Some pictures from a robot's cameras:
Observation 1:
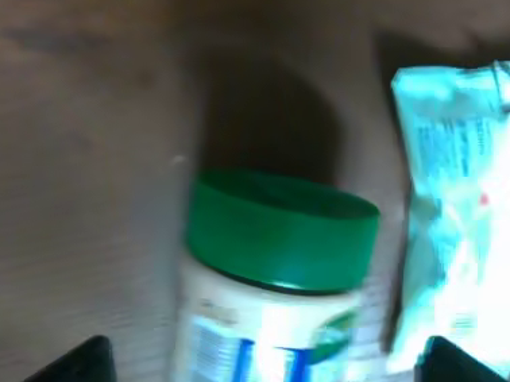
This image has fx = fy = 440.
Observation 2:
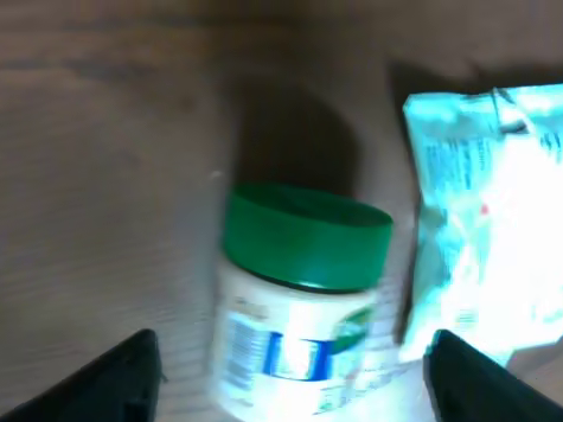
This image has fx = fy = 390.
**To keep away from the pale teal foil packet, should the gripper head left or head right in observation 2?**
Left

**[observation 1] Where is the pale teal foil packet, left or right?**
Right

